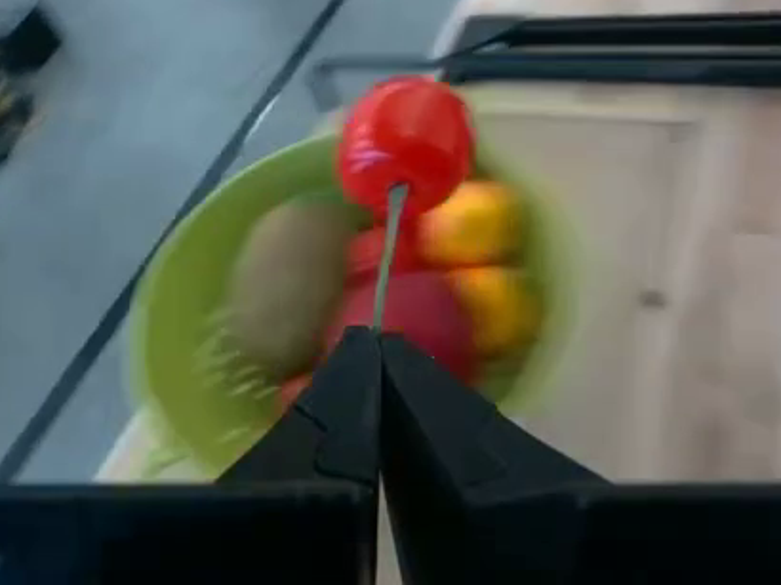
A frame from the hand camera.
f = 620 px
Side to side, the width of the red cherry located at (408,134) is about 2.4 centimetres.
Looking at the green colander and the red cherry located at (408,134), what sits nearer the lens is the red cherry.
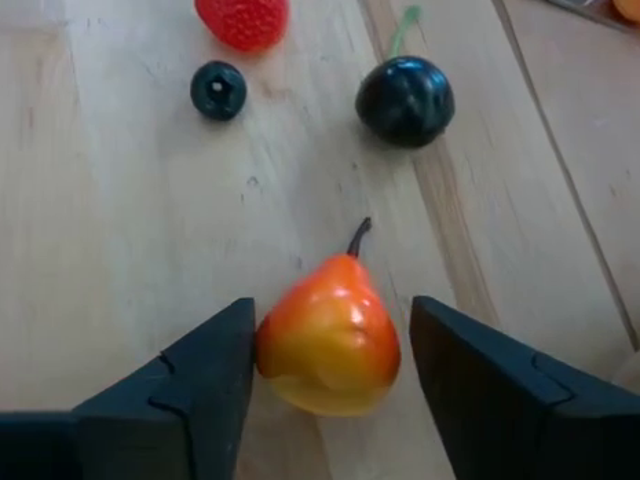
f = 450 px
Side to side, the width of the dark berry located at (218,88) is about 1.5 centimetres.
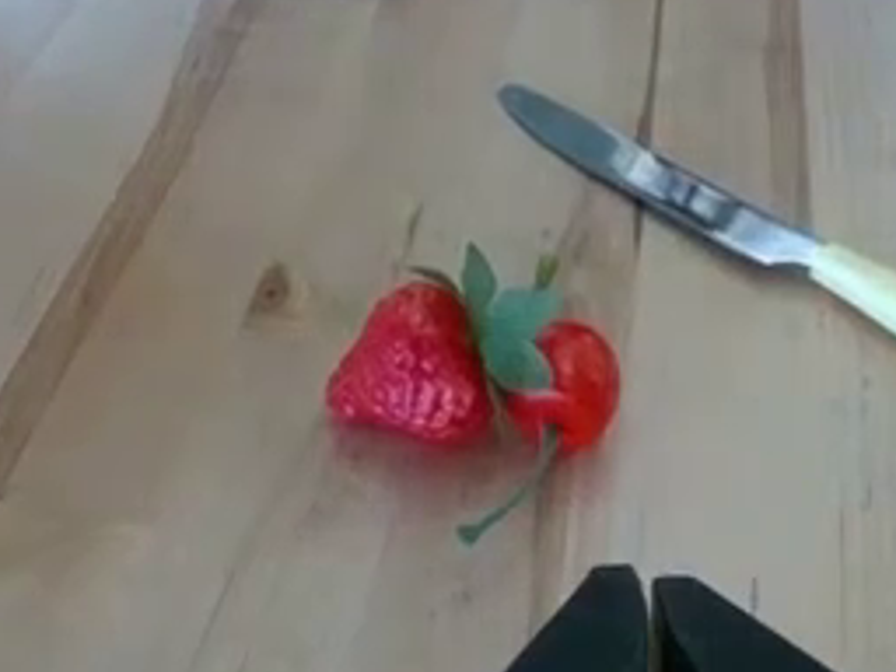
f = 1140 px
Side to side, the width of the red strawberry located at (407,386) is about 2.7 centimetres.
